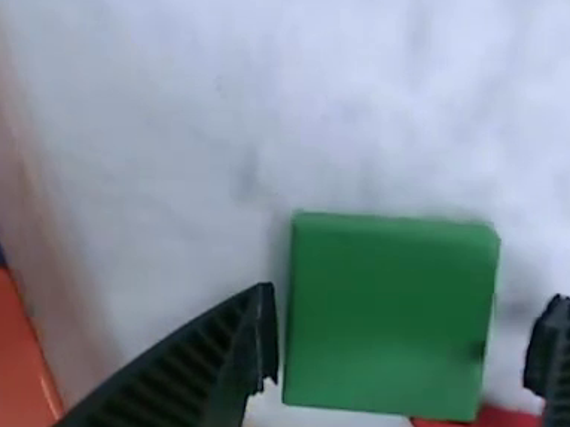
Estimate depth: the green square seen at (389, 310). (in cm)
11.7 centimeters
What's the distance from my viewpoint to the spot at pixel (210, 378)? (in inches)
4.0 inches
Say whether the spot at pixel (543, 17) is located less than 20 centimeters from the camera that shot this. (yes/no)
Yes
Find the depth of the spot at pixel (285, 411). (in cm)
13.8 centimeters
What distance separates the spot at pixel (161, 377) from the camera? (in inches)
3.9 inches
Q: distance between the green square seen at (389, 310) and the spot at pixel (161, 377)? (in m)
0.040 meters
